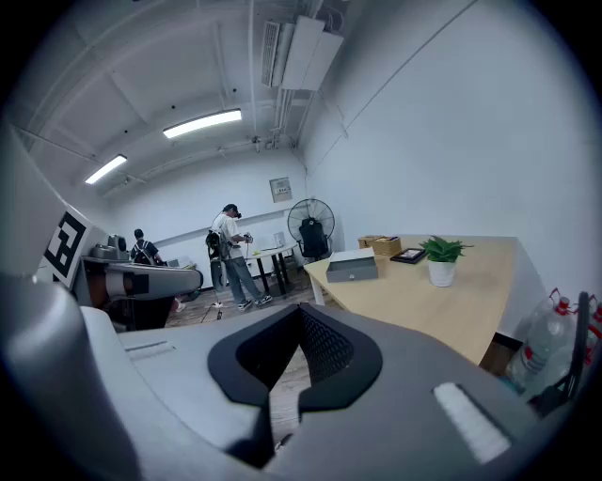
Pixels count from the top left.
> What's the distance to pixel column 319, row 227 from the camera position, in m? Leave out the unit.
2.604
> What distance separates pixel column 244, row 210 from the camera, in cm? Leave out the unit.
301.2
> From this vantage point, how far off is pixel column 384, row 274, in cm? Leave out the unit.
57.5
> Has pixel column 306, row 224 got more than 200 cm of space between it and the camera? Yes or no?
yes
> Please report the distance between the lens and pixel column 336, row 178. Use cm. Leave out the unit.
212.3
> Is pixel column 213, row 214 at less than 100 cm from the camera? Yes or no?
no
